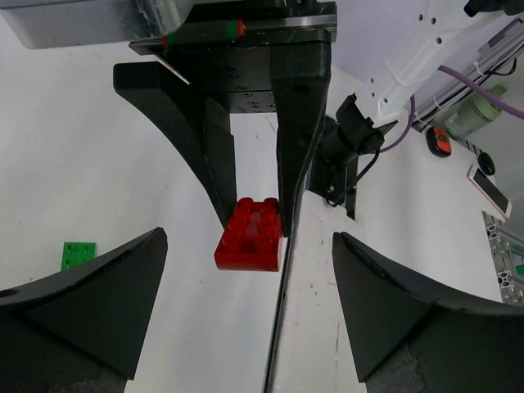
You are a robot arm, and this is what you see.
### Swinging the camera left or right would put the green lego @ <77, 253> farther from the centre of view. Which is it?
(a) right
(b) left
(a)

### By the rule that equal-sized things look smaller with distance, which of two equal-sized objects at these positions would seem largest, the red lego @ <250, 246> or the green lego @ <77, 253>?
(a) the red lego
(b) the green lego
(a)

### Would the green lego @ <77, 253> survive a crop that discards everything to the left of the gripper?
(a) no
(b) yes
(a)

